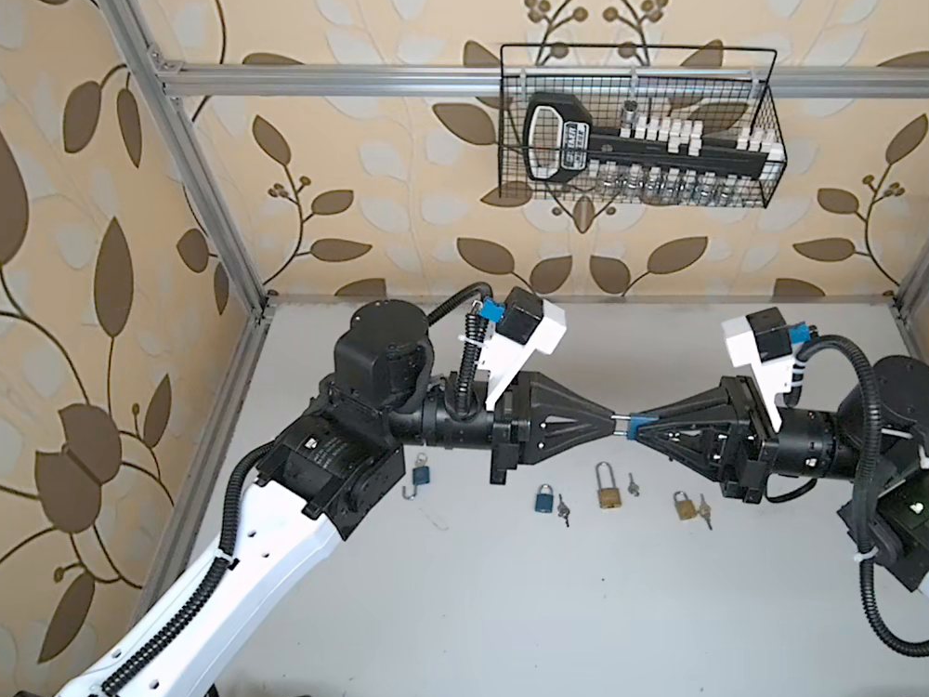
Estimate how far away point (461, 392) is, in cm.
50.8
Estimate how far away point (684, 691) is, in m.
0.824
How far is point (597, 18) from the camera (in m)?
0.889
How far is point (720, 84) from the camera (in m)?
0.924
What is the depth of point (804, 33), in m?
0.902
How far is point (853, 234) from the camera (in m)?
1.157
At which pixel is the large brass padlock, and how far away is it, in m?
(609, 496), 0.975 m
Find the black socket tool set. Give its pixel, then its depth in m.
(648, 155), 0.847 m
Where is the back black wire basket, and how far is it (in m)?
(622, 125), 0.833 m
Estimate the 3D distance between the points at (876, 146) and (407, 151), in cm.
71.0
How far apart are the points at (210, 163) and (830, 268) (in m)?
1.045
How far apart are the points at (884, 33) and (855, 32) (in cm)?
4.0
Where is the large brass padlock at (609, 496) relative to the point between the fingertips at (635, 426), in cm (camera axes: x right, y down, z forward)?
1.9, 13.4, 40.0
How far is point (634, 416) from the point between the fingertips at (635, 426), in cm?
0.9
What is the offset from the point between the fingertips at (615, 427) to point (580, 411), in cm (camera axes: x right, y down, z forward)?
-3.1, -1.5, -1.8
